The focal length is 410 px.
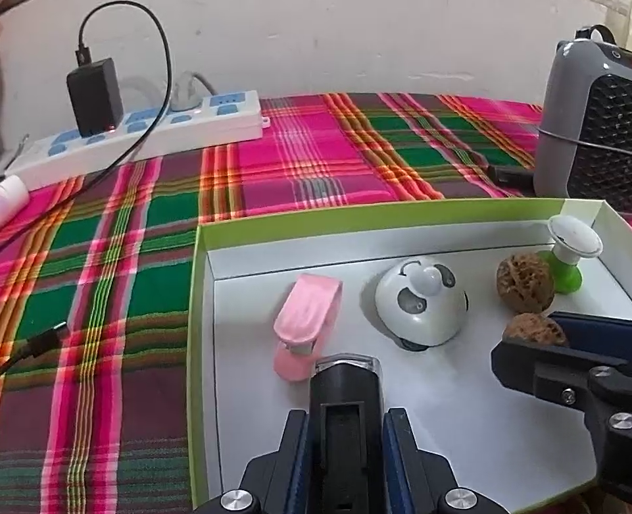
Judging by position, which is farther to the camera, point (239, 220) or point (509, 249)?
point (509, 249)

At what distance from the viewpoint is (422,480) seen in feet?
0.25

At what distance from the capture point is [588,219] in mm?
215

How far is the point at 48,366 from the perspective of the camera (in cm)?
16.1

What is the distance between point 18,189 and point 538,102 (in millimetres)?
686

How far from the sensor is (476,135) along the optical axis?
0.36 meters

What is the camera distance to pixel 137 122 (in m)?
0.33

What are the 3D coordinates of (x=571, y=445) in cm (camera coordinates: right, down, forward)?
(10.3, 7.3, 12.6)

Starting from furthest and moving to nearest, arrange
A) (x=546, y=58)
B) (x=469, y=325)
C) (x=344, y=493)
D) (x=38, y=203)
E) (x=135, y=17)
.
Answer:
(x=546, y=58), (x=135, y=17), (x=38, y=203), (x=469, y=325), (x=344, y=493)

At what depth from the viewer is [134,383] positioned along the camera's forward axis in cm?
15.5

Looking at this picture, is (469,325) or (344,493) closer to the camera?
(344,493)

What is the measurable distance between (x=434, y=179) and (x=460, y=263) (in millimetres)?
98

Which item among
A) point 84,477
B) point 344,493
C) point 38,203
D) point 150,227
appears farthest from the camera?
point 38,203

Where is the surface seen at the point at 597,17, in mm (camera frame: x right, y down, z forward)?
(440, -420, 460)

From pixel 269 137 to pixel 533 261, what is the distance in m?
0.25

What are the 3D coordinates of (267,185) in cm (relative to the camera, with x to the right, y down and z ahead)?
(-3.4, -5.0, 27.7)

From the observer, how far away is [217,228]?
7.14 inches

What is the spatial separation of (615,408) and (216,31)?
0.51 m

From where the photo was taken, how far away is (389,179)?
0.930ft

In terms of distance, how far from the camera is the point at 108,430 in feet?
0.45

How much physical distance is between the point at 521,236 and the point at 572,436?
121 millimetres

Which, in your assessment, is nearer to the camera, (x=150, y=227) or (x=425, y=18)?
(x=150, y=227)

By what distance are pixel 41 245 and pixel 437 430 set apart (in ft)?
0.89
